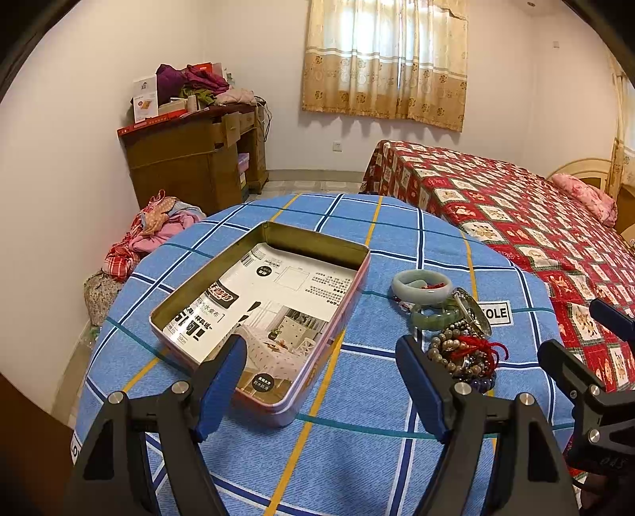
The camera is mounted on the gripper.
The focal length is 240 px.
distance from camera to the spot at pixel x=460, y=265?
0.307 m
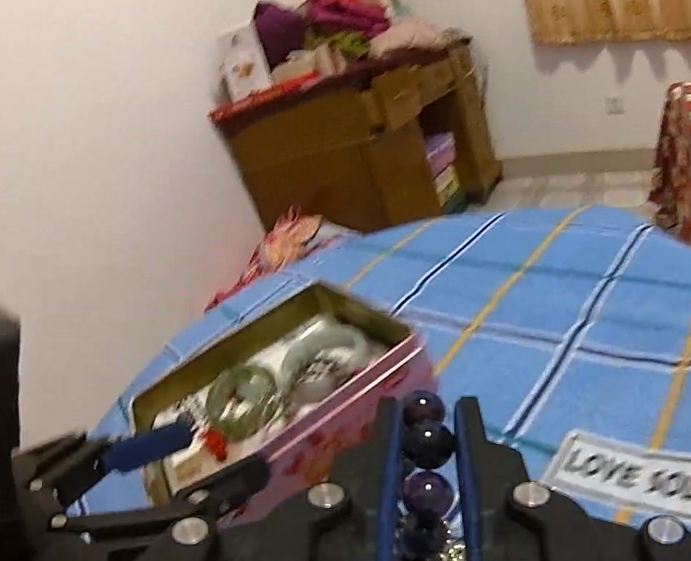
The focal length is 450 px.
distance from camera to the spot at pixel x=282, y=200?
1.551 m
